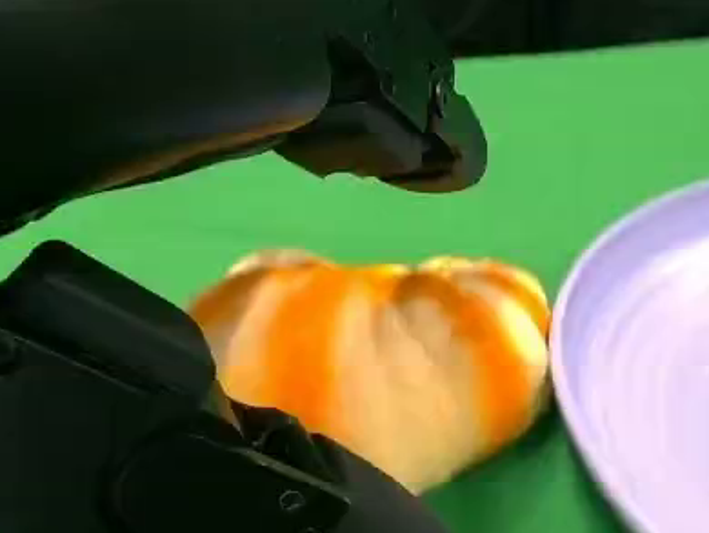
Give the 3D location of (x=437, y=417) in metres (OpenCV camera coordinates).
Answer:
(0.019, 0.035, 0.165)

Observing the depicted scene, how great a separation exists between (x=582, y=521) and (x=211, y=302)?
0.104m

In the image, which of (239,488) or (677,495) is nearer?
(239,488)

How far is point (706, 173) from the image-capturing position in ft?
0.987

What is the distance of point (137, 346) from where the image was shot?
8.5 centimetres

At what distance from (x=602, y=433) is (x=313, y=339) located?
7.8 cm

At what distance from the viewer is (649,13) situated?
29.59 inches

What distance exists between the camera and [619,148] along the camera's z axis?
33.3 cm

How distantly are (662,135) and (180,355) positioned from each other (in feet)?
1.010

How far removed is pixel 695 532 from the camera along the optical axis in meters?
0.155

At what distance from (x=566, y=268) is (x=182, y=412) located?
199 mm

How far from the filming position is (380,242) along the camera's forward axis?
0.952 feet

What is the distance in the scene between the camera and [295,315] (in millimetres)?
167

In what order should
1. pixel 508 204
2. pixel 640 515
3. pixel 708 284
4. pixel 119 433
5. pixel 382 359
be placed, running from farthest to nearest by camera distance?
1. pixel 508 204
2. pixel 708 284
3. pixel 382 359
4. pixel 640 515
5. pixel 119 433

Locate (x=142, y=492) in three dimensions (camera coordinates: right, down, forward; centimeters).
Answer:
(-2.5, 2.6, 8.1)

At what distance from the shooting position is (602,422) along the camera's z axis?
7.15 inches

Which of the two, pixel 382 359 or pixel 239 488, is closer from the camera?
pixel 239 488

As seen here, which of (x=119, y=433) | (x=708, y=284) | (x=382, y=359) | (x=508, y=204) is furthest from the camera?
(x=508, y=204)

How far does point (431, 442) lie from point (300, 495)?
0.260ft

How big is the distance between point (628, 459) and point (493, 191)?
0.162m

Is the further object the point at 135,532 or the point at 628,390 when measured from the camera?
the point at 628,390

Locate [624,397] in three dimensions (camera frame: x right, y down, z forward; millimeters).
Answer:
(72, 35, 191)

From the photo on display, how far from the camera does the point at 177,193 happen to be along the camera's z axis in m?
0.359
